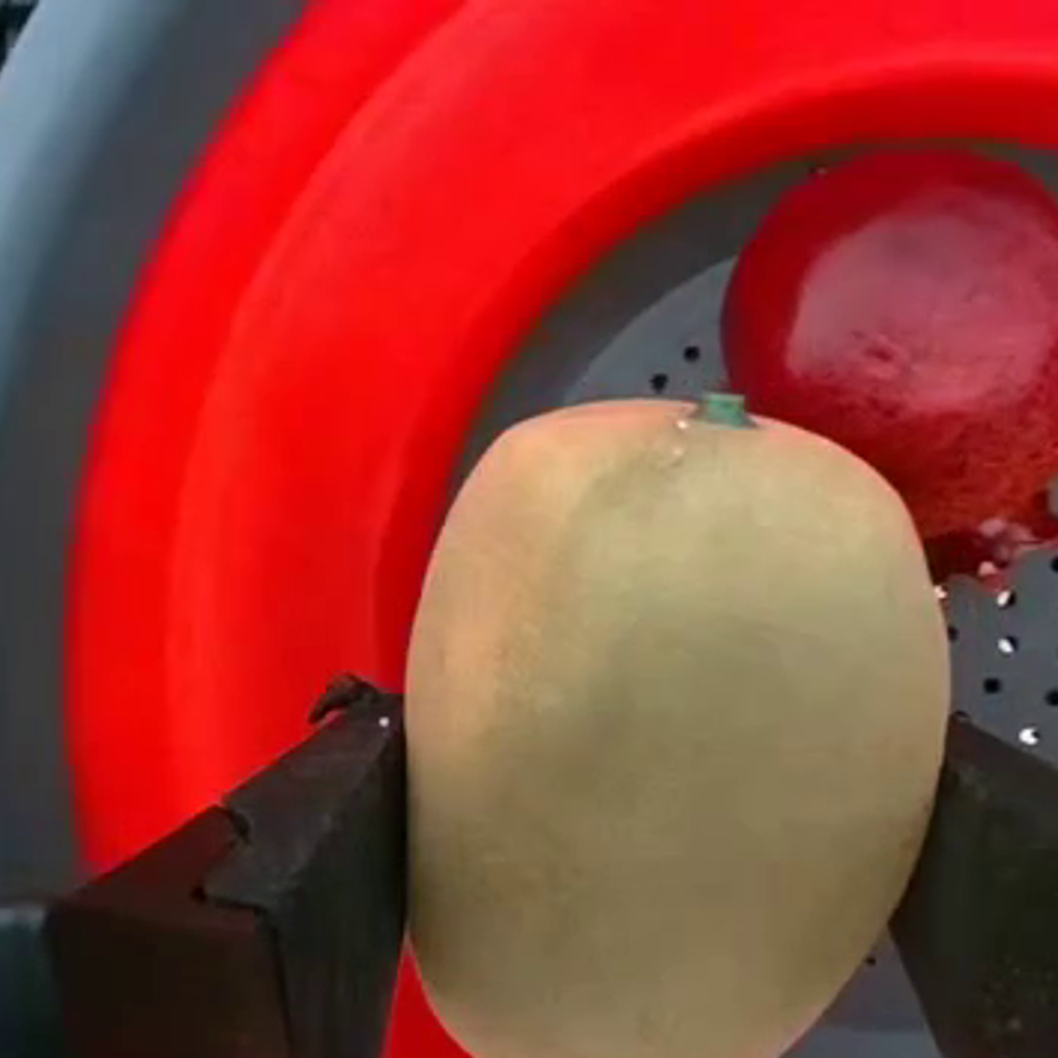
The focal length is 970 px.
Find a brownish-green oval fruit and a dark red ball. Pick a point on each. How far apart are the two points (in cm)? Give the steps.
Brownish-green oval fruit: at (676, 751), depth ≈ 7.6 cm
Dark red ball: at (916, 333), depth ≈ 10.5 cm
Offset across the image ≈ 5.0 cm
Depth offset = 10.5 - 7.6 = 2.9 cm
Total distance = sqrt(offset across the image^2 + depth offset^2) = sqrt(5.0^2 + 2.9^2) = 5.8 cm
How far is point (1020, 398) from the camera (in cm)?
10.5
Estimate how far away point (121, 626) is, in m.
0.10
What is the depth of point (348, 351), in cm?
11.6
